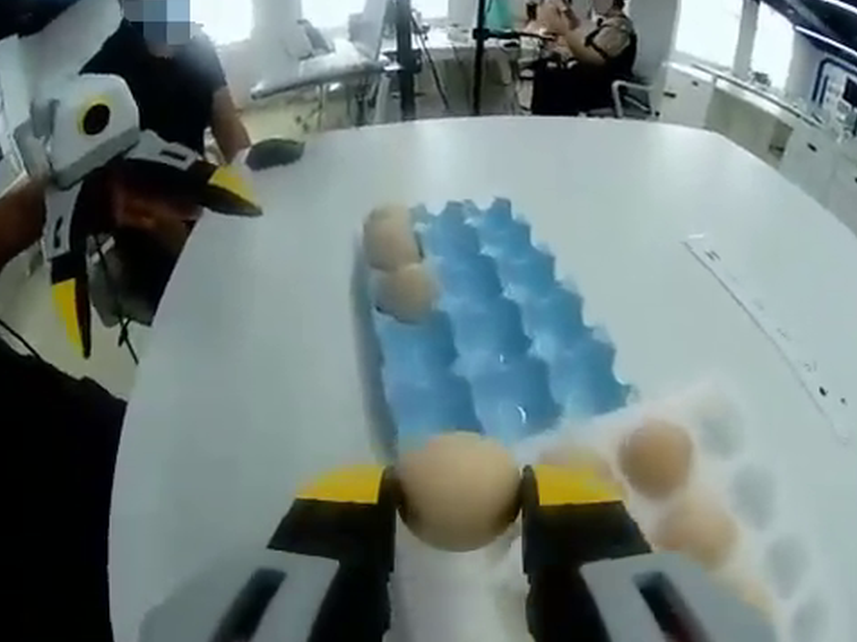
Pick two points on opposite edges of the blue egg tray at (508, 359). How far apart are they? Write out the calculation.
Real size ~ 16.0 cm
Edge pixels: (365, 359), (573, 288)
Apparent size = sqrt((573 - 365)**2 + (359 - 288)**2) = 220 px
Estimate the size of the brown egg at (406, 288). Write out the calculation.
Real size ~ 3.7 cm
Edge pixels: (406, 266), (406, 321)
Apparent size = 321 - 266 = 55 px
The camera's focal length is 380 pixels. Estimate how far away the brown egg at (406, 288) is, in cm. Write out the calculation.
Distance = focal length * real size / apparent size = 380 * 3.7 / 55 = 25.6 cm
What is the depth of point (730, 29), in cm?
347.3
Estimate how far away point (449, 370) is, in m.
0.215
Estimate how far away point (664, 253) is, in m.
0.369
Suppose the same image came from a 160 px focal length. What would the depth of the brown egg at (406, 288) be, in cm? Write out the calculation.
Distance = focal length * real size / apparent size = 160 * 3.7 / 55 = 10.8 cm
